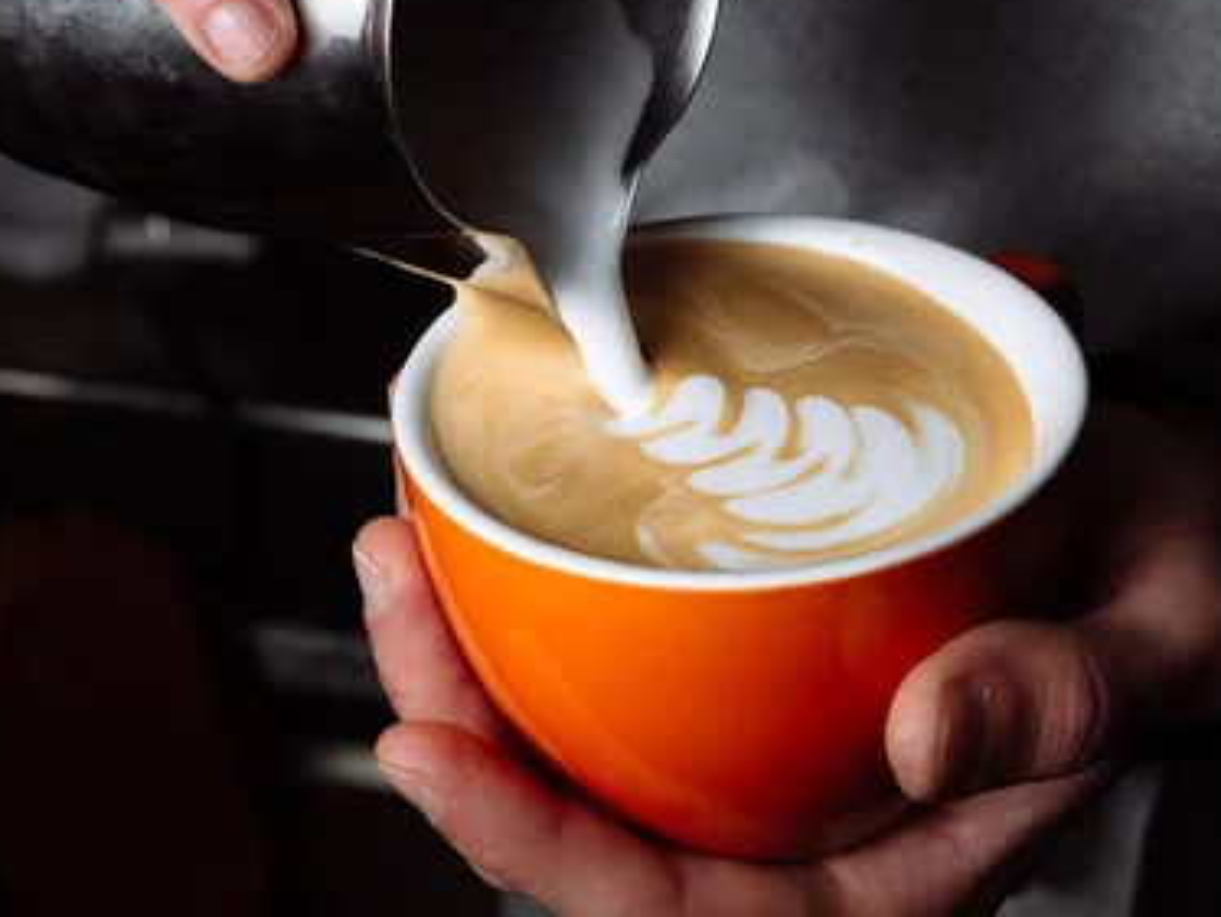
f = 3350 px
For the orange coffee cup, the width is 9.9 cm.
The image puts the cup rim at a depth of 57.7 cm.
Measured point to point, the cup rim at 827,236 and the orange coffee cup at 745,647 are 11.5 cm apart.
Physically, the cup rim is about 11.0 cm in length.
